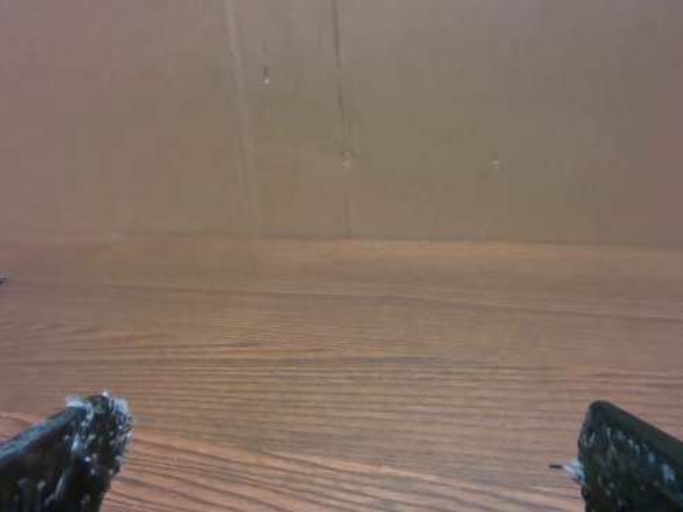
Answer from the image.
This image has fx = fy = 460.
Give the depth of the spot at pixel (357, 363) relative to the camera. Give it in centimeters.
40.5 centimeters
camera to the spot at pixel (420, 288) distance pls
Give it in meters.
0.515 meters
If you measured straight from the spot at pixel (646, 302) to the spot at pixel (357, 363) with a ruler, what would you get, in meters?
0.298 meters
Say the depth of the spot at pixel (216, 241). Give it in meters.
0.693 meters
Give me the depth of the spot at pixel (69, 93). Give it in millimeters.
684 millimeters
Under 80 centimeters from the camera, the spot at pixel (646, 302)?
yep
